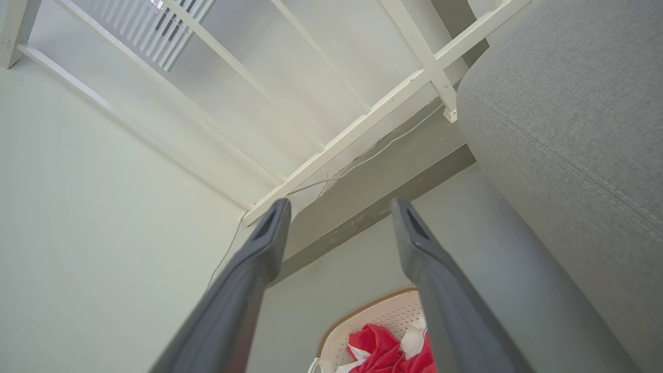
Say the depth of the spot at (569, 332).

35.3 centimeters

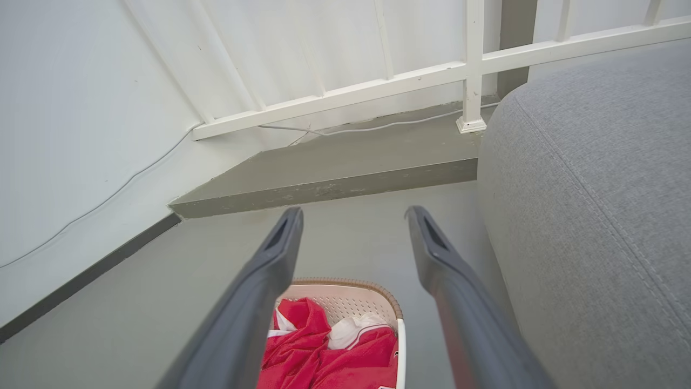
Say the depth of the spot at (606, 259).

19.0 centimeters

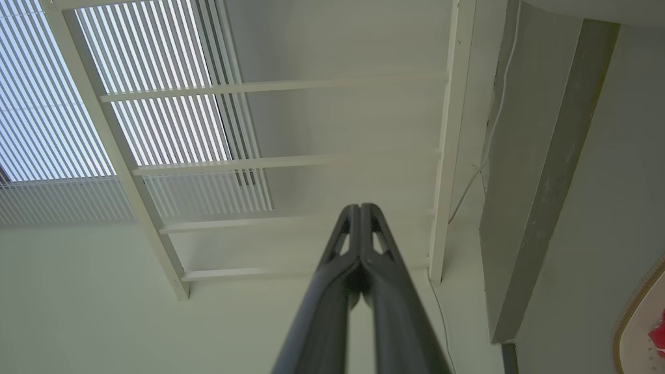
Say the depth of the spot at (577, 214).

65.5 centimeters

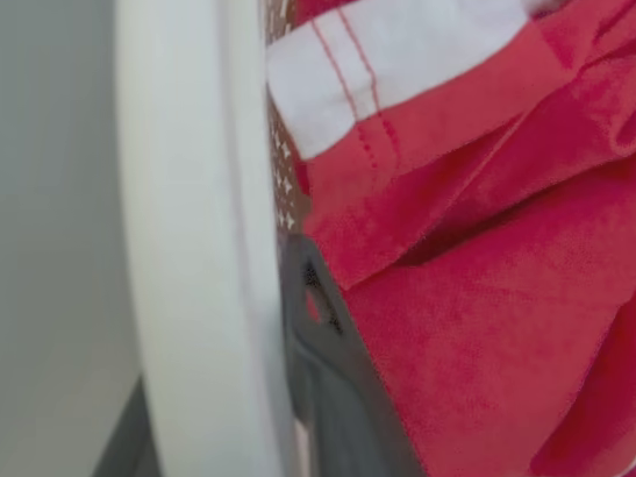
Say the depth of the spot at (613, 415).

12.7 centimeters

